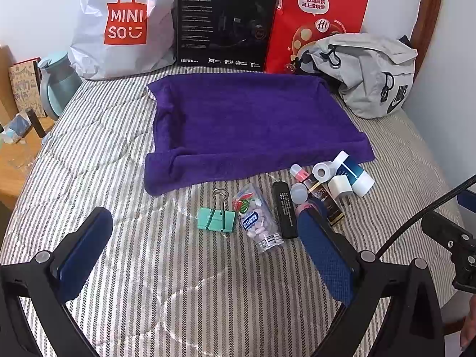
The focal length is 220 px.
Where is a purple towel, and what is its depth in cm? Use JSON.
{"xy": [218, 125], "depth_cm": 36.2}
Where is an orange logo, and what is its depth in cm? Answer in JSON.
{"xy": [126, 27], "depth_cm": 35.7}
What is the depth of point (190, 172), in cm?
28.0
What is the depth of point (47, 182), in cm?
27.3
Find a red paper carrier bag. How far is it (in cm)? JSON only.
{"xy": [318, 7], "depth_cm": 35.7}
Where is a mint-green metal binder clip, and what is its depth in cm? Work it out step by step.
Location: (220, 221)
Opposite edges: (201, 207), (235, 212)
Span in pixels = sqrt((235 - 201)**2 + (212 - 207)**2) = 34 px
Physical span ~ 3.9 cm
Depth = focal length * physical span / span in pixels = 220 * 3.9 / 34 = 25.2 cm
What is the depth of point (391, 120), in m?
0.429
